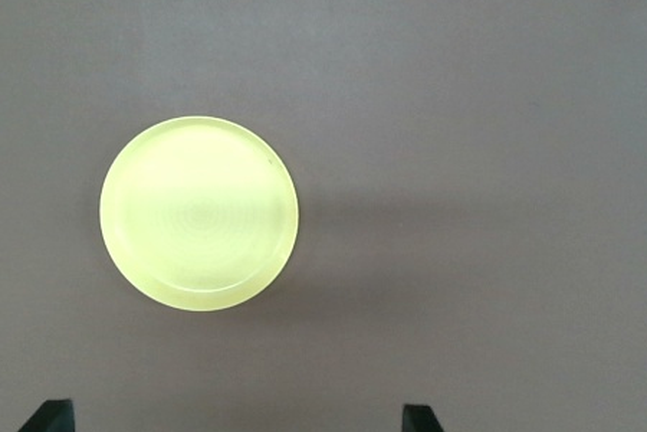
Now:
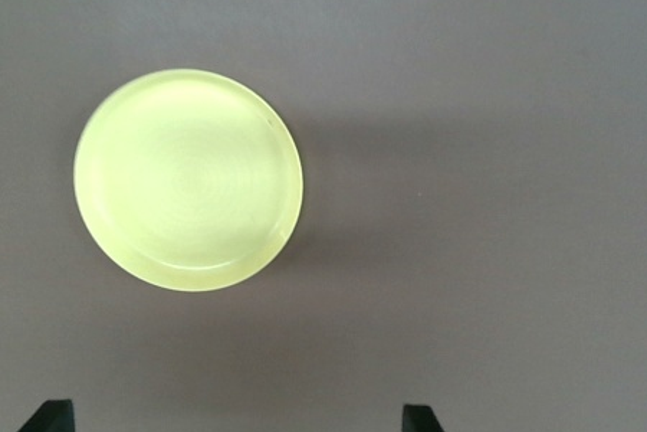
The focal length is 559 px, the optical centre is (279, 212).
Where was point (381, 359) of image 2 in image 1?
[368, 378]
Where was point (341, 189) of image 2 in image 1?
[331, 221]
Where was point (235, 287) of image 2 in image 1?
[236, 308]
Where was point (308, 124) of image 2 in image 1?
[303, 164]
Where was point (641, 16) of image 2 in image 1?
[583, 77]
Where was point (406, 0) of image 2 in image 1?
[385, 62]
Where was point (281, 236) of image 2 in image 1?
[277, 262]
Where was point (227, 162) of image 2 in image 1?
[233, 196]
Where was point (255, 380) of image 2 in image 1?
[253, 398]
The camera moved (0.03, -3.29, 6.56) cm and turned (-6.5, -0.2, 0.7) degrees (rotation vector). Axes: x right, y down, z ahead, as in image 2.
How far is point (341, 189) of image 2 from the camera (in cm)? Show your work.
In image 1: (331, 221)
Lens distortion: small
With the camera's turn undone = (331, 221) rotated by (6.5, 0.2, -0.7) degrees = (333, 157)
Disparity in y = 157 - 189 = -32 px
Pixels from centre = 157 - 212 = -55 px
Depth = (focal length * move down - pixels from centre * move ahead) / disparity = (559 * (-3.29) - (-55) * 6.56) / (-32) = (-1839.11 - (-360.8)) / (-32) = -1478.31 / (-32) = 46.2 cm
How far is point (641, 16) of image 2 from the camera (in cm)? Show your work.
In image 1: (583, 77)
Lens distortion: small
With the camera's turn undone = (583, 77) rotated by (6.5, 0.2, -0.7) degrees = (594, 3)
Disparity in x = 594 - 641 = -47 px
Pixels from centre = 594 - 279 = 315 px
Depth = (focal length * move right - pixels from centre * move ahead) / disparity = (559 * 0.03 - 315 * 6.56) / (-47) = (16.77 - 2066.4) / (-47) = -2049.63 / (-47) = 43.6 cm
